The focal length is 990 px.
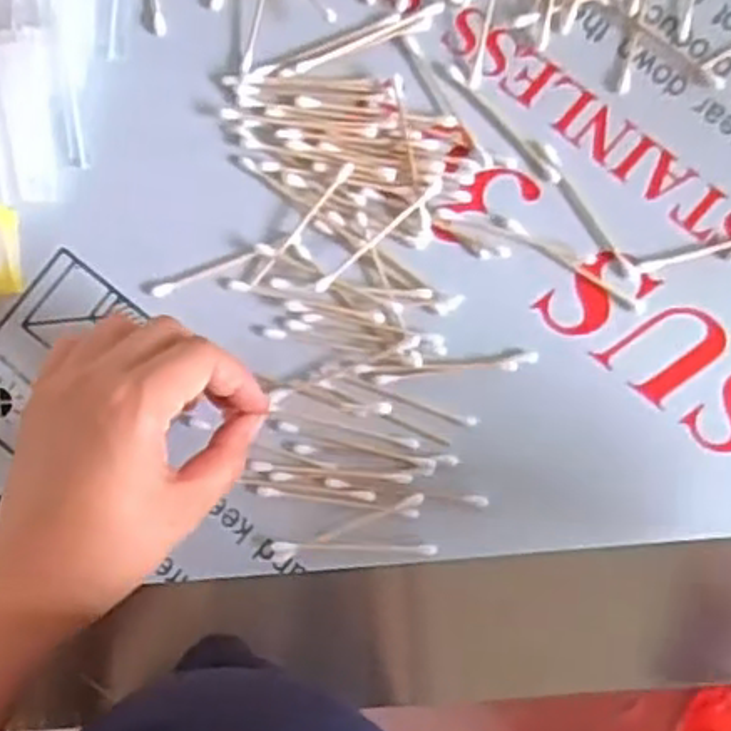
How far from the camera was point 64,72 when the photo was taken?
0.467m

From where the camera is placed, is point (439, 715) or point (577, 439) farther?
point (439, 715)

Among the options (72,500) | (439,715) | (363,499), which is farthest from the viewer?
(439,715)

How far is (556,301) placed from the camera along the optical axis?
0.465m

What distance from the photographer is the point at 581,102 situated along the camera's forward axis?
483 mm

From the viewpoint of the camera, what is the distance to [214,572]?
0.439 m

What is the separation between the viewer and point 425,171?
467 mm

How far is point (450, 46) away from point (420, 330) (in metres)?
0.132

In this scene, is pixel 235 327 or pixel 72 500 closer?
pixel 72 500

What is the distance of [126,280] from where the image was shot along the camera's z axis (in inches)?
18.10

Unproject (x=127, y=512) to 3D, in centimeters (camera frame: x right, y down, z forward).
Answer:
(-8.9, 5.5, 36.0)

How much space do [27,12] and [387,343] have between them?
226 millimetres

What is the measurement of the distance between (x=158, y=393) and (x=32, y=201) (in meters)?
0.147

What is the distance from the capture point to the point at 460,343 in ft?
1.495

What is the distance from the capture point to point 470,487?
44.6cm

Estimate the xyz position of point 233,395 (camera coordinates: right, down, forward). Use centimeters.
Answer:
(-5.5, 1.3, 40.7)

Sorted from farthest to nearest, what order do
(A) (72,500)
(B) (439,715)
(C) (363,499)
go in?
1. (B) (439,715)
2. (C) (363,499)
3. (A) (72,500)

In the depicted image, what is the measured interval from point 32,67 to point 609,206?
0.270 m

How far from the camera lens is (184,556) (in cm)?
44.0

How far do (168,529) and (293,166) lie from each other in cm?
18.4

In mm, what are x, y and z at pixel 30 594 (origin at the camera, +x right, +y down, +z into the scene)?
(-122, 83, 343)

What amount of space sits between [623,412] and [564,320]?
4.8cm
